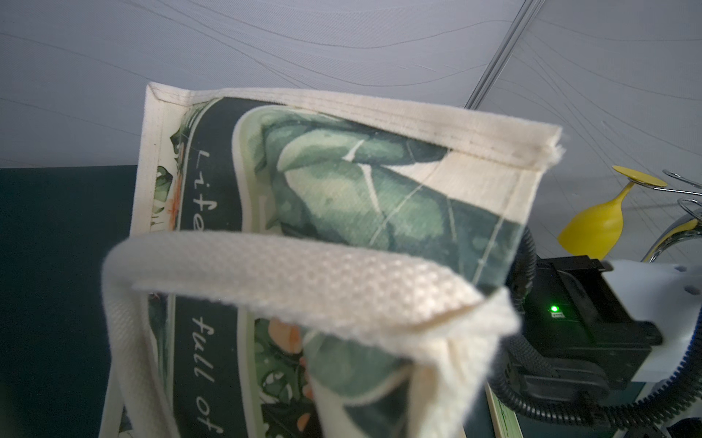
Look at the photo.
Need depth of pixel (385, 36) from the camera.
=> That's 556 millimetres.
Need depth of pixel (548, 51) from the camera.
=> That's 656 millimetres.
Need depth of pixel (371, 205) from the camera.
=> That's 66 millimetres.
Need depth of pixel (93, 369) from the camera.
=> That's 283 millimetres.
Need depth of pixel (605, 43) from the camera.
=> That's 566 millimetres.
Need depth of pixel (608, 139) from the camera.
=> That's 574 millimetres.
